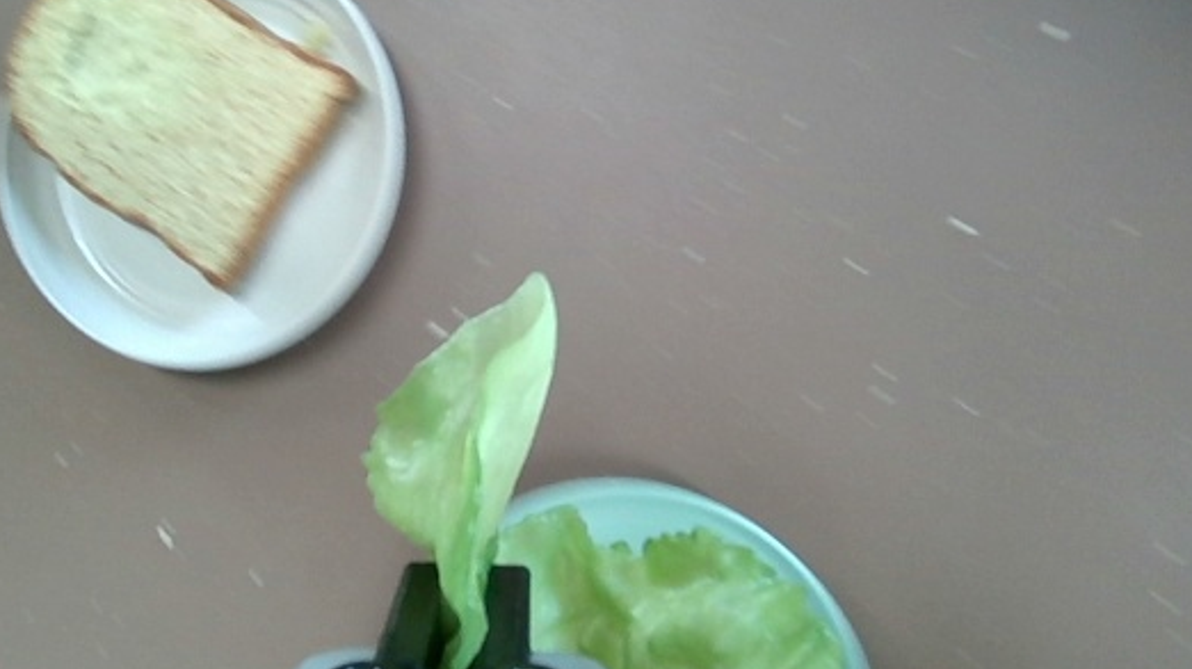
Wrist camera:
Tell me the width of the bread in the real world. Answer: about 5.6 inches
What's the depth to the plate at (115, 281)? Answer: about 16.7 inches
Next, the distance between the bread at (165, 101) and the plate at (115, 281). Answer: about 3.6 inches
